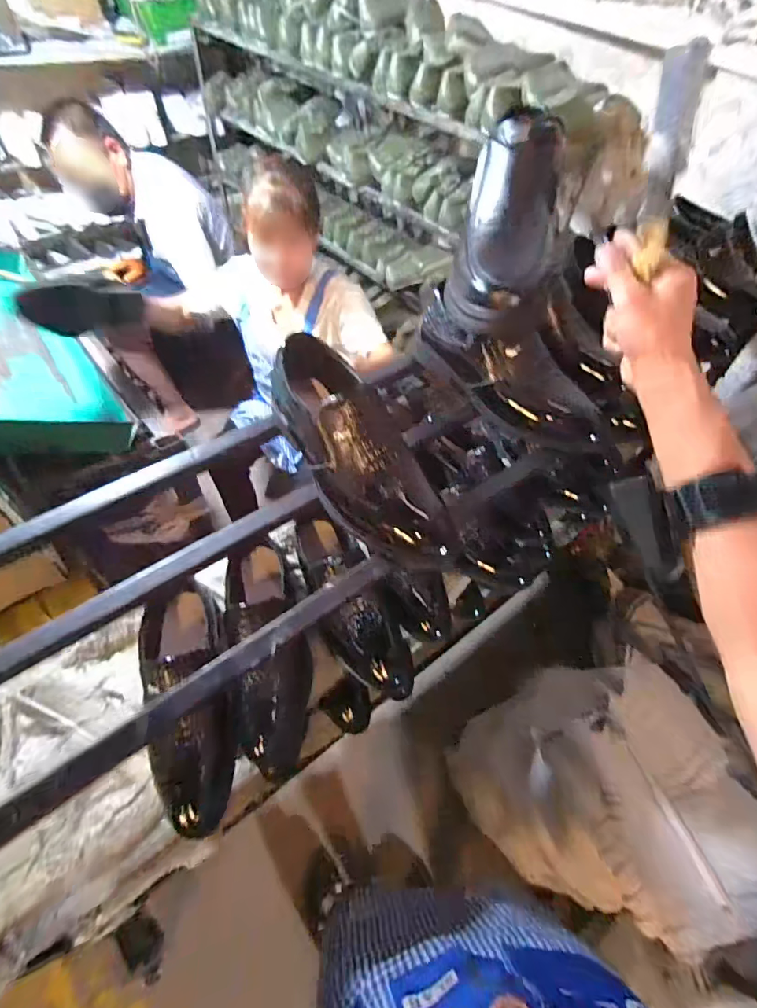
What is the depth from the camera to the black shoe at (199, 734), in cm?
50.7
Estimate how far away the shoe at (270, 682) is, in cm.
57.3
